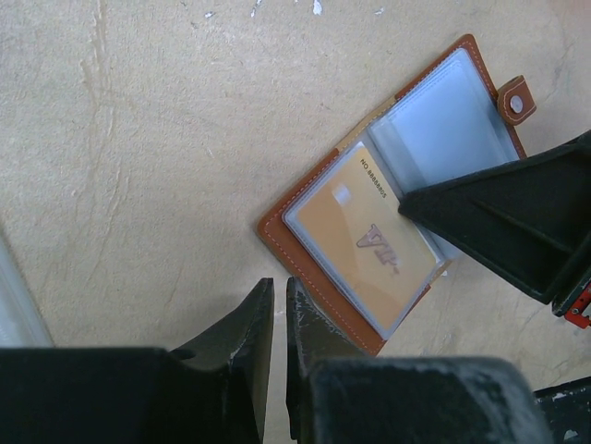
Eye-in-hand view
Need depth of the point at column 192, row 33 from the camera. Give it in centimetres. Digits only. 15.0
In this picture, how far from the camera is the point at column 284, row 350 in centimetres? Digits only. 18.1
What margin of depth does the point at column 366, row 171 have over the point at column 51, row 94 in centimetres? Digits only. 5.3
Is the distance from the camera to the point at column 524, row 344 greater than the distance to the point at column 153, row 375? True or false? true
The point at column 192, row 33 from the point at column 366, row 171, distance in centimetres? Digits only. 10.2
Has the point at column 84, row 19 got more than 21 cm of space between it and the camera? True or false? false
